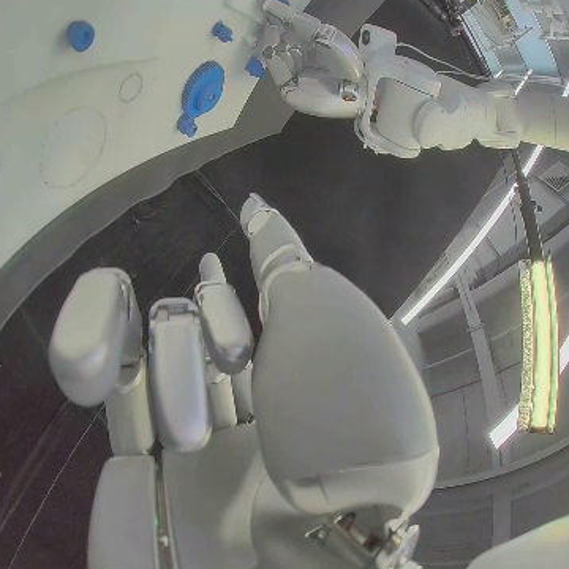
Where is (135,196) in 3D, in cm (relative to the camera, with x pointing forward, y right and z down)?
(24.4, -20.8, -10.2)

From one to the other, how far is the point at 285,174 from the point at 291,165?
4.4cm

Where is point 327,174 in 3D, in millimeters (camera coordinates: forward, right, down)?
(908, 199, -399)

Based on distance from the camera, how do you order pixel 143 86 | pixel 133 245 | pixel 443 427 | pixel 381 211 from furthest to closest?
pixel 443 427 > pixel 381 211 > pixel 133 245 > pixel 143 86

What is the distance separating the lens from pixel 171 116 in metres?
0.196

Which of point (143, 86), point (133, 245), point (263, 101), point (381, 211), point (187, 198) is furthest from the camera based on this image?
point (381, 211)

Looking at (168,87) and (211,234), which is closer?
(168,87)

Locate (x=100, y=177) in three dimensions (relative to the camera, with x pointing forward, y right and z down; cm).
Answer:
(15.4, -18.4, -8.9)

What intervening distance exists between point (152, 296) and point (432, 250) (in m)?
1.414

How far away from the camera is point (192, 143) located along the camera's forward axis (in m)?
0.289

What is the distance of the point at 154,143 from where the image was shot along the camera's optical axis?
202mm

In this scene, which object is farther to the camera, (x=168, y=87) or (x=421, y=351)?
(x=421, y=351)

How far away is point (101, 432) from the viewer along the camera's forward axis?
430 mm

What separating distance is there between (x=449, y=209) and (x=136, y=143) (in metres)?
1.399

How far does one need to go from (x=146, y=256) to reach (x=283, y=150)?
2.141 ft

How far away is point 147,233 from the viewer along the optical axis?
0.644m

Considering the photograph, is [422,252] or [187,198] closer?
[187,198]

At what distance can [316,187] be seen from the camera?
933 mm

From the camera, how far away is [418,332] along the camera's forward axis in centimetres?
226.0

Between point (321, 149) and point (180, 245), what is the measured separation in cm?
66.9

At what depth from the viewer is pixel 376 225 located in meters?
1.012

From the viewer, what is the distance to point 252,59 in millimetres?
239

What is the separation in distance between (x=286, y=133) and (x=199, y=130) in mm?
650
